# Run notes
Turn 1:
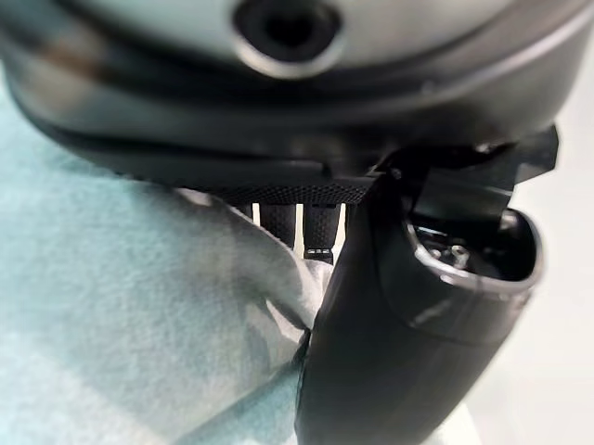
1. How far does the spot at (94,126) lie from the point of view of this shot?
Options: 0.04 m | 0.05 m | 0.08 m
0.05 m
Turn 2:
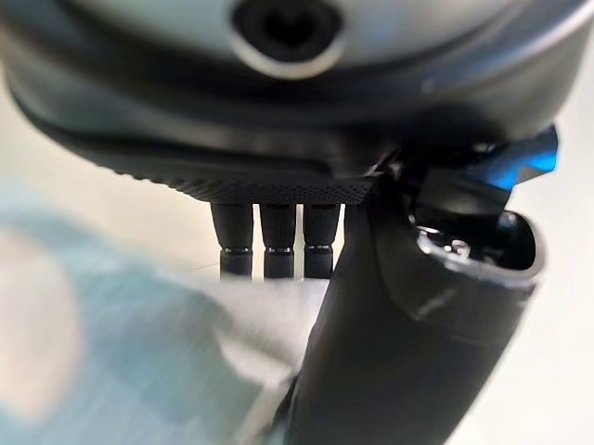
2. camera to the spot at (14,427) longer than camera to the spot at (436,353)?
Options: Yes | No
Yes
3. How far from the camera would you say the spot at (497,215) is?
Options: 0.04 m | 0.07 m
0.07 m
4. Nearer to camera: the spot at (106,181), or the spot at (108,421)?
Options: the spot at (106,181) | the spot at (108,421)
the spot at (108,421)
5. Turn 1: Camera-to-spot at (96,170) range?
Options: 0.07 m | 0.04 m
0.07 m
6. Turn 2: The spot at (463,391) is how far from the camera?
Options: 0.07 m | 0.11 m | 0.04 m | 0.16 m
0.07 m
